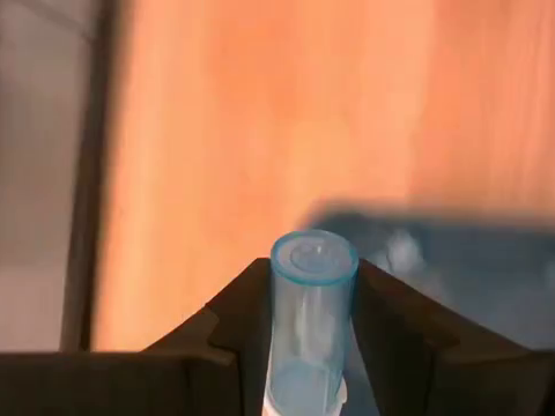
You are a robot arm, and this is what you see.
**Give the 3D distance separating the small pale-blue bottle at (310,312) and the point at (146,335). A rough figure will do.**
From the small pale-blue bottle at (310,312) to the point at (146,335) it is 321 millimeters.

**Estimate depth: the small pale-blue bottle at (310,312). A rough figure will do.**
In this image, the depth of the small pale-blue bottle at (310,312) is roughly 96 millimeters.

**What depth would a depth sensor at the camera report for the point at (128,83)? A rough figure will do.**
The point at (128,83) appears at a camera distance of 381 millimeters.

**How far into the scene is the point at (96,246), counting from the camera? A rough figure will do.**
The picture puts the point at (96,246) at a depth of 393 millimeters.

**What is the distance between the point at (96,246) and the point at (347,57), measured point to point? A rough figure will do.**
The 3D distance between the point at (96,246) and the point at (347,57) comes to 309 millimeters.

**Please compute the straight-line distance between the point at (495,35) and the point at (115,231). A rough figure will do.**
distance from the point at (495,35) to the point at (115,231) is roughly 370 millimeters

